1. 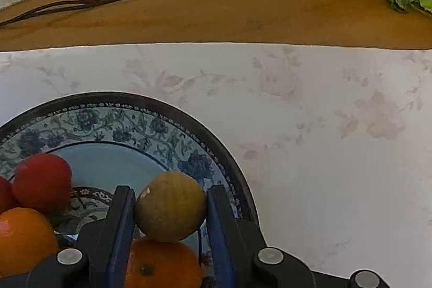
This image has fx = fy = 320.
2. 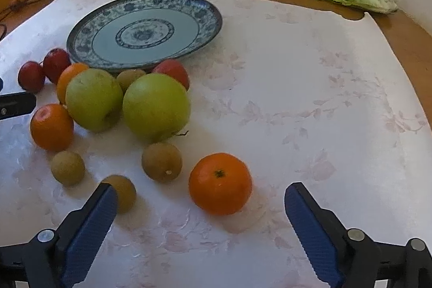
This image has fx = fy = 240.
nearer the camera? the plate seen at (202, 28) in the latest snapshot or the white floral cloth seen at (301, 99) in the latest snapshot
It's the white floral cloth.
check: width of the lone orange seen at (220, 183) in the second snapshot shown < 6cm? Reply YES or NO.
YES.
